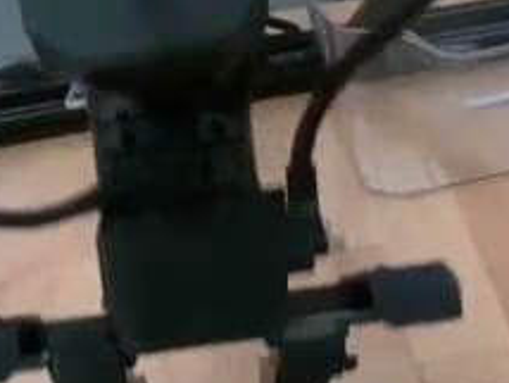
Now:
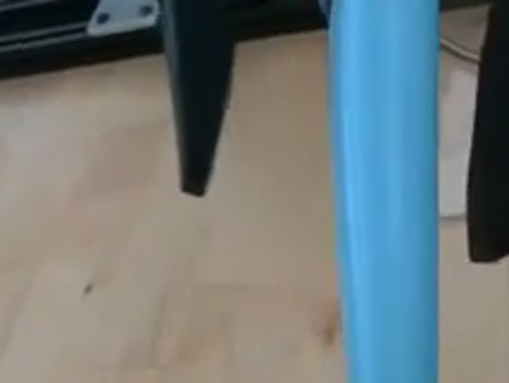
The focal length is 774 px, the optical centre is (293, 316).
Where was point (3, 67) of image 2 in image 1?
out of view
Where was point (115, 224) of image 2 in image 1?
hidden
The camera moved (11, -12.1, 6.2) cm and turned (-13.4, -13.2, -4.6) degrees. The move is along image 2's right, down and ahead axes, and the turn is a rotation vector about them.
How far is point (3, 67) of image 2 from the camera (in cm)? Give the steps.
Same point in image 1: out of view, so can't triangulate
Depth by eye ~ 53.4 cm
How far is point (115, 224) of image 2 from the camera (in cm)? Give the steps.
Same point in image 1: hidden, so can't triangulate
Depth by eye ~ 41.0 cm
